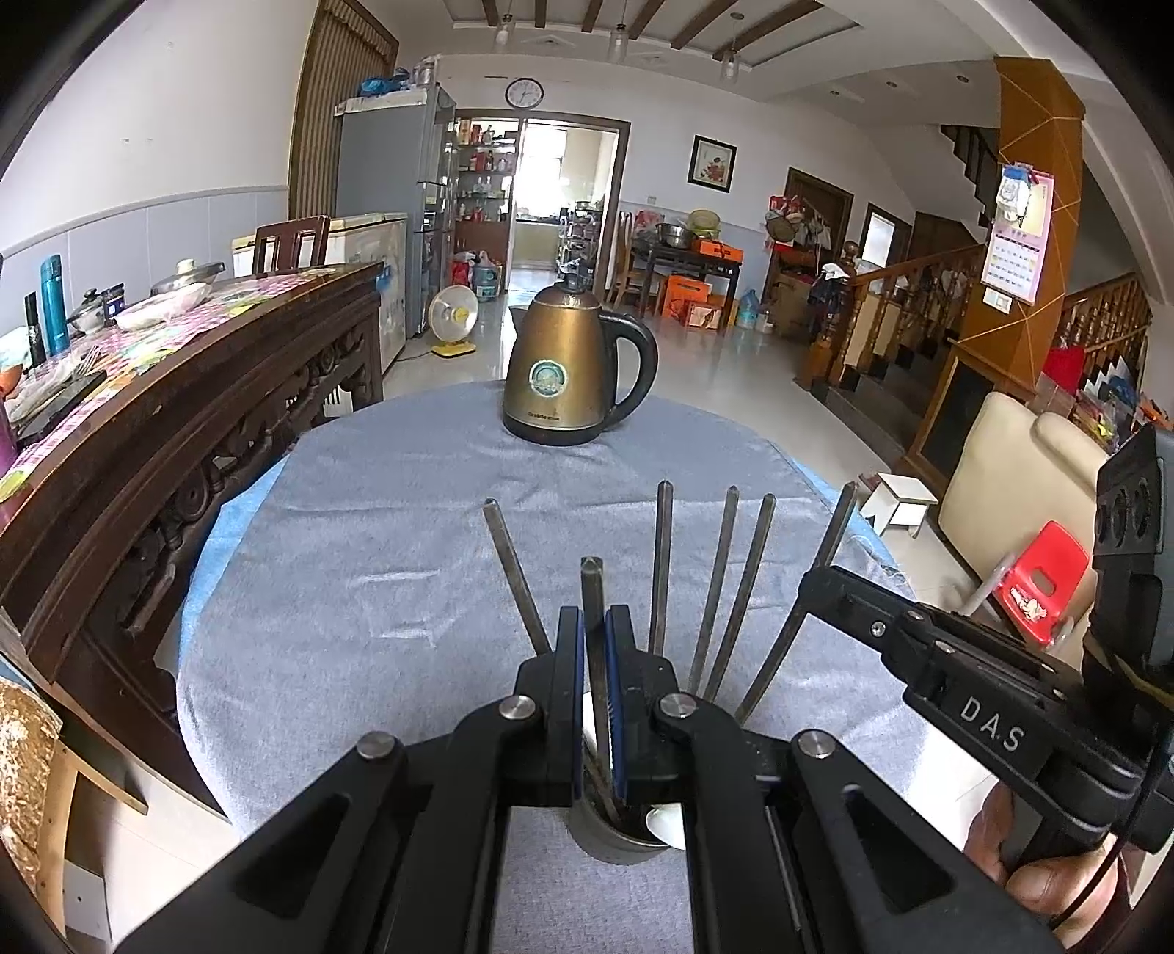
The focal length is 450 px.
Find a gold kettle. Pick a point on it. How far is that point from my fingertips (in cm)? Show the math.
Where the fingertips would meet: at (585, 620), depth ≈ 13.1 cm
Gold kettle: at (560, 382), depth ≈ 59.7 cm
Forward = object depth − fingertip depth = 59.7 − 13.1 = 46.6 cm
Right of the fingertips ≈ -3.5 cm
Down from the fingertips ≈ -19.8 cm
Total distance = √(forward² + right² + down²) = √(46.6² + (-3.5)² + (-19.8)²) = 50.8 cm
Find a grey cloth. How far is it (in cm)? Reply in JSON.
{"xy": [360, 607], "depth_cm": 37.1}
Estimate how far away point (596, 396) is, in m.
0.633
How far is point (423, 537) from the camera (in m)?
0.459
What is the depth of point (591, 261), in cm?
459.4
